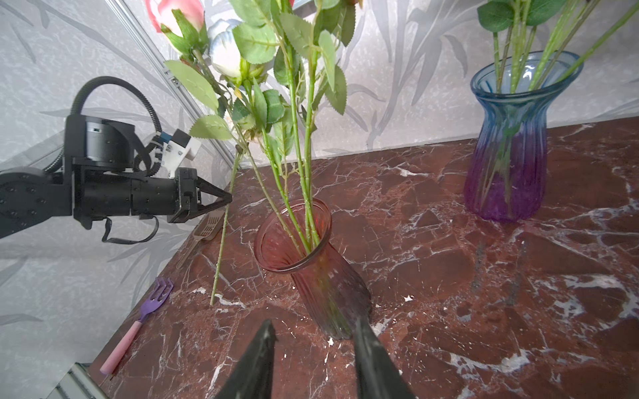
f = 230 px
To push the blue-purple vase at (508, 148) off the nearer of the photo's left and right edges, which side of it do I poke, left or right?
Answer:
left
Would the blue-purple vase at (508, 148) have to shift right in the image to move horizontally toward the reddish vase at (311, 255)?
Answer:
no
